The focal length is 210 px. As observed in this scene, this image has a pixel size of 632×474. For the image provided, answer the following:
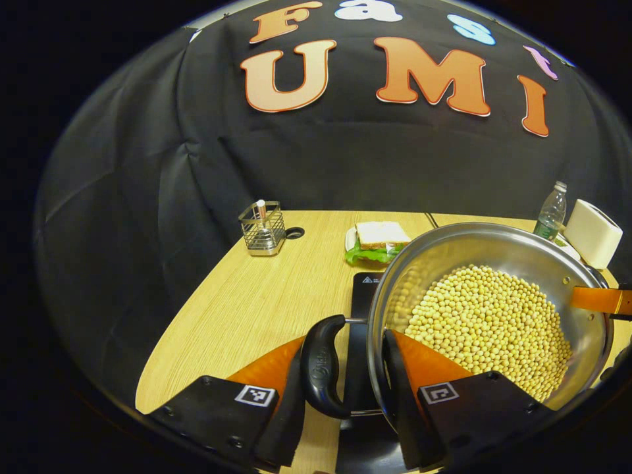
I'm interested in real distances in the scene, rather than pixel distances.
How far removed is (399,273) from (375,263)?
0.795 ft

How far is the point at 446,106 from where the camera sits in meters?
0.408

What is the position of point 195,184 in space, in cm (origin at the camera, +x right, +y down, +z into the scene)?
(-45.0, -21.9, 66.7)

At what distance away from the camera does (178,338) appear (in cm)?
24.5

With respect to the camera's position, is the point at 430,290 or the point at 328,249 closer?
the point at 430,290

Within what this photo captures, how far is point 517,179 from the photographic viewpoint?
0.457m

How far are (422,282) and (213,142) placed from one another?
78.4 centimetres

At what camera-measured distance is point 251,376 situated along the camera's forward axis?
7.6cm

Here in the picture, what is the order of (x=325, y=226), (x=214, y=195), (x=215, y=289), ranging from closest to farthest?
(x=215, y=289)
(x=325, y=226)
(x=214, y=195)

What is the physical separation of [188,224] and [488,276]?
81.0 cm

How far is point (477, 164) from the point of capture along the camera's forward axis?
48.4 cm

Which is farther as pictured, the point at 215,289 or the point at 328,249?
the point at 328,249

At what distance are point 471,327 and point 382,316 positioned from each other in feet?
0.358

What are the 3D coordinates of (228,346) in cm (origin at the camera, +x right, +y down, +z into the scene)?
(-12.9, 17.1, 24.0)

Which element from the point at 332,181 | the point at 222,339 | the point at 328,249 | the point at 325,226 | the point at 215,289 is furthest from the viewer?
the point at 332,181

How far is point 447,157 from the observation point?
0.504 m

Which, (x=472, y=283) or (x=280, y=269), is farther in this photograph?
(x=280, y=269)

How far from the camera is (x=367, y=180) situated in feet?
2.029

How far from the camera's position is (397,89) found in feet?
1.374

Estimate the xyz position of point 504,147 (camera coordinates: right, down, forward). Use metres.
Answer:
(0.598, -0.347, 0.414)

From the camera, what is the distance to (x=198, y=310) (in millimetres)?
302

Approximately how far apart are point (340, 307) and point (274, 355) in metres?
0.208

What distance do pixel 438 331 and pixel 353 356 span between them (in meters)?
0.087
